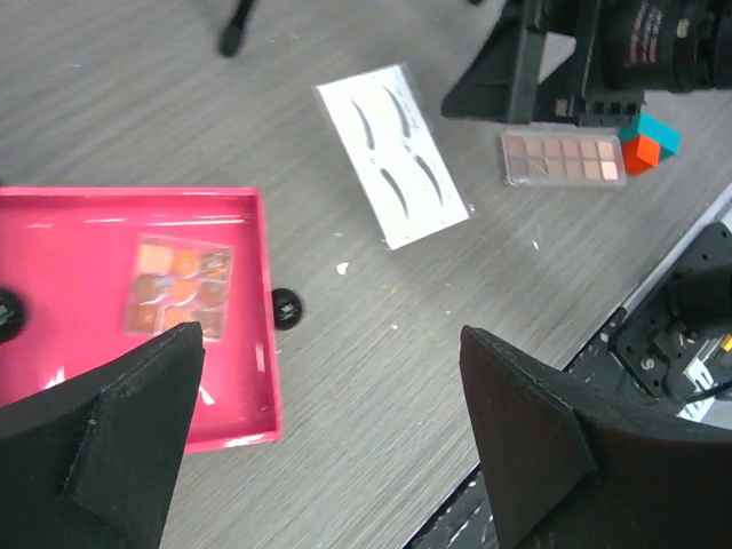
Q: Which one is closer to the fingertips here, the pulled-out pink drawer at (72, 240) or the small brown palette at (178, 287)?
A: I'd say the small brown palette.
